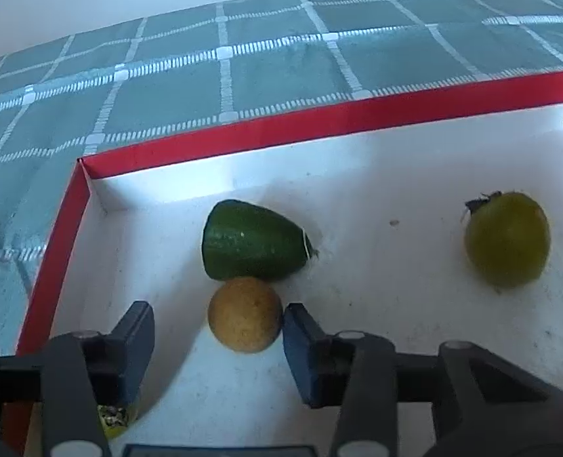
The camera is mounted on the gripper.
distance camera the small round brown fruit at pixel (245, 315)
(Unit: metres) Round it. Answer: roughly 0.16 metres
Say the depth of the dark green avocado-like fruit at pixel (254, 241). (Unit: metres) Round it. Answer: roughly 0.18 metres
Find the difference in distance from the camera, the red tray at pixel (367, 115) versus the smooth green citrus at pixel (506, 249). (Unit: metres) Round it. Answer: roughly 0.07 metres
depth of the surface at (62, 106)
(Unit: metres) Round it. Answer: roughly 0.36 metres
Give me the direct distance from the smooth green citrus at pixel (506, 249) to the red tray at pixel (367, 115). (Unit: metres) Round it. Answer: roughly 0.10 metres
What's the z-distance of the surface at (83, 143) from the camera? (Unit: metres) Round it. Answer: roughly 0.31 metres
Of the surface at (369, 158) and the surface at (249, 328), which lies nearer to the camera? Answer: the surface at (249, 328)
